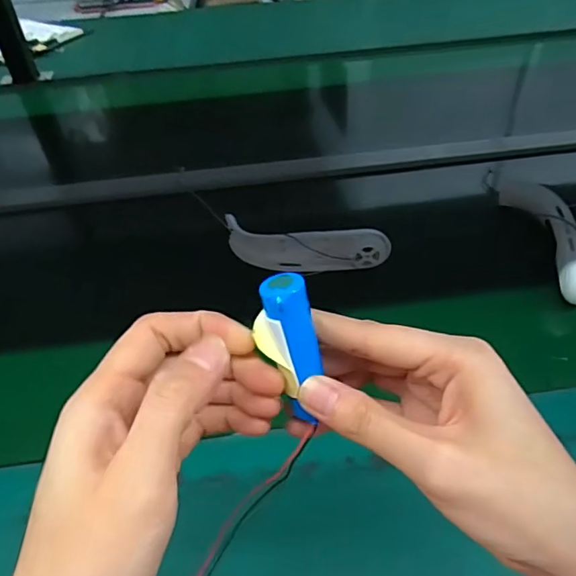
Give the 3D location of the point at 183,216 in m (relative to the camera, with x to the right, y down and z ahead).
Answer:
(-0.285, -0.195, 1.395)

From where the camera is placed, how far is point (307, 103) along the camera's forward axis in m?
2.511

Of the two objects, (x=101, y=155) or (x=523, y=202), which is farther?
(x=101, y=155)

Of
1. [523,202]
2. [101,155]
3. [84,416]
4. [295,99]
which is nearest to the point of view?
[84,416]

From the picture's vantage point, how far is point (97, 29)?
4.239 ft

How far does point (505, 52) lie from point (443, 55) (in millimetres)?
182

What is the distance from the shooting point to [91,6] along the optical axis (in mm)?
1417

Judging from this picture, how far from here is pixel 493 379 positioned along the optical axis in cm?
19.4

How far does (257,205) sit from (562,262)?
517 millimetres

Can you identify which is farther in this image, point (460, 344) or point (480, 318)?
point (480, 318)

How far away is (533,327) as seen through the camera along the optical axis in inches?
24.55

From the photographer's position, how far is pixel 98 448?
0.176 metres

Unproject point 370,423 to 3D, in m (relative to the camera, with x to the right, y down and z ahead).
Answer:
(0.032, 0.053, 0.201)

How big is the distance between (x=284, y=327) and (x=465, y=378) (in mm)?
73

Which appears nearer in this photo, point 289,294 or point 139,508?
point 139,508

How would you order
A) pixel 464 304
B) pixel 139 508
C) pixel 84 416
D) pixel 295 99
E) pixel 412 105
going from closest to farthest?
1. pixel 139 508
2. pixel 84 416
3. pixel 464 304
4. pixel 412 105
5. pixel 295 99

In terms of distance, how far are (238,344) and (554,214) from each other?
0.526 m

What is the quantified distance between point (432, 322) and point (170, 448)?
0.646m

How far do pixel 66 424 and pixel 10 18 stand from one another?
110.3cm

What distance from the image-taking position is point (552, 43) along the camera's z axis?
150.0 cm

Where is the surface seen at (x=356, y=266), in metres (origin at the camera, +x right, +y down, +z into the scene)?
(0.080, -0.026, 0.601)

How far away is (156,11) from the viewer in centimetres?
139.2

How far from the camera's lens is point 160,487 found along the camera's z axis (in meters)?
0.164
